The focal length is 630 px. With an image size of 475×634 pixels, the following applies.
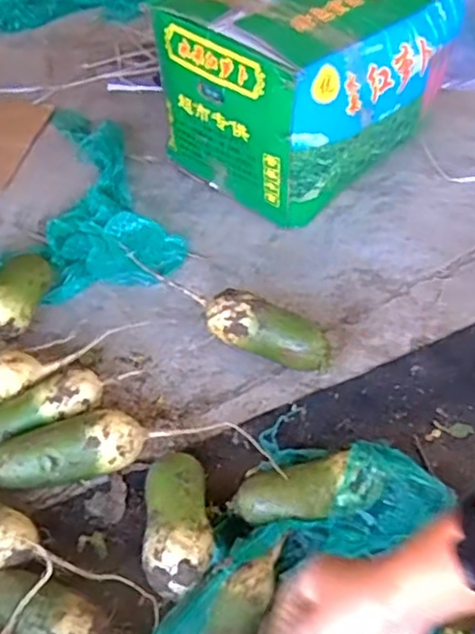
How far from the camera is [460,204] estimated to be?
40.82 inches

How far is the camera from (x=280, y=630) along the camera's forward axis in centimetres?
50.6

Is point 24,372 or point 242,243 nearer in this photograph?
point 24,372

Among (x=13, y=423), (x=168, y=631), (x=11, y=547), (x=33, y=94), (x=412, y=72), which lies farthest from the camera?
(x=33, y=94)

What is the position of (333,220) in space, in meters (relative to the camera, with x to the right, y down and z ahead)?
(0.156, -0.155, 1.018)

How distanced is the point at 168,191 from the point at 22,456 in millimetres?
545

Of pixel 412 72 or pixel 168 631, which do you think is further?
pixel 412 72

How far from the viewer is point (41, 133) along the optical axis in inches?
46.28

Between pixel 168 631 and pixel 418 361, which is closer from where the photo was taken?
pixel 168 631

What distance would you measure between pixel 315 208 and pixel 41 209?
44.2cm

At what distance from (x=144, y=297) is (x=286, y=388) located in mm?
252

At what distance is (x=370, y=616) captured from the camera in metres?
0.444

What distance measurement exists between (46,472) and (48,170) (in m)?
0.599

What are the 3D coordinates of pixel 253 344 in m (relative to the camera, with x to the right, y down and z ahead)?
(0.022, 0.036, 0.828)

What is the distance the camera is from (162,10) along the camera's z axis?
2.937 feet

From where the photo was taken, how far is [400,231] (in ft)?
3.279

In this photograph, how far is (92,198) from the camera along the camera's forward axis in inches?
40.43

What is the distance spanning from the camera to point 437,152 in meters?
1.101

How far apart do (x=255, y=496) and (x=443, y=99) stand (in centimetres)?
88.9

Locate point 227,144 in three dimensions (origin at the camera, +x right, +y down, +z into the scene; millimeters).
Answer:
(-14, -260, 959)

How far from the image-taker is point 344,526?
674mm

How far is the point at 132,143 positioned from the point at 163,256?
0.322 metres

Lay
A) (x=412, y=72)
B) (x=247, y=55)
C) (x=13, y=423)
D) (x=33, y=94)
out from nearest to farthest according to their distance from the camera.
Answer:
(x=13, y=423) < (x=247, y=55) < (x=412, y=72) < (x=33, y=94)
